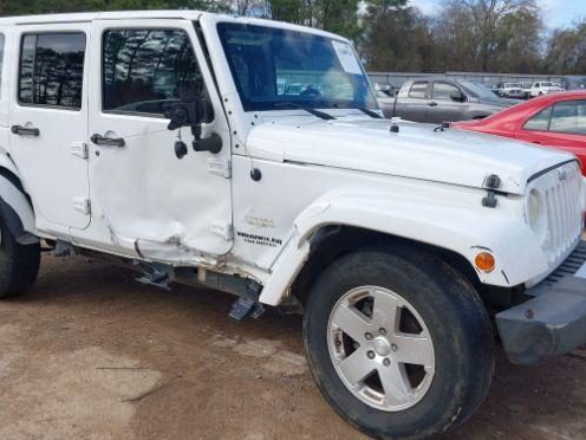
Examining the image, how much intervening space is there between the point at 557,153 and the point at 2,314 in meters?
4.00

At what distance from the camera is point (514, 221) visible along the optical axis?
2.91 m

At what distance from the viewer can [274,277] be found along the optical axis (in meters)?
3.47

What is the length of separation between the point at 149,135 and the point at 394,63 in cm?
5808

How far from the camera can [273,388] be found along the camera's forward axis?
12.6 feet

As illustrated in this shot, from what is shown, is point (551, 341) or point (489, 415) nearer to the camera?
point (551, 341)

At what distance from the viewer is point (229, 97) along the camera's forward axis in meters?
3.67

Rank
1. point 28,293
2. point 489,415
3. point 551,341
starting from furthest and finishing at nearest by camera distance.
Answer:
point 28,293 → point 489,415 → point 551,341

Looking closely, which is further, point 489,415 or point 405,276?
point 489,415

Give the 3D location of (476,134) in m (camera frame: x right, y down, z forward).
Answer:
(1.11, -0.52, 4.05)

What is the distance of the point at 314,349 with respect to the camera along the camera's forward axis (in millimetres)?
3424

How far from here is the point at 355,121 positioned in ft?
13.4

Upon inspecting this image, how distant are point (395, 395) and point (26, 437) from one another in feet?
6.05

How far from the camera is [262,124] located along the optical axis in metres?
3.69

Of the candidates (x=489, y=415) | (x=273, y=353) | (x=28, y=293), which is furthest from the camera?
(x=28, y=293)

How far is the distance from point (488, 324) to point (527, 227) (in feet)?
1.52

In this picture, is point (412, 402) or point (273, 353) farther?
point (273, 353)

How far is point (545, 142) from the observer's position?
25.2ft

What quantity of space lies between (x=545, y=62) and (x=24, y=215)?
67407mm

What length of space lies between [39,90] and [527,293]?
3450 mm

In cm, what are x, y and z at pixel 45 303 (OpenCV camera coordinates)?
(-196, 66, 523)

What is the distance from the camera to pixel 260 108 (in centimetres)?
380

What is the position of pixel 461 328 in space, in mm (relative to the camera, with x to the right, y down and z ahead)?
(736, 473, 2922)
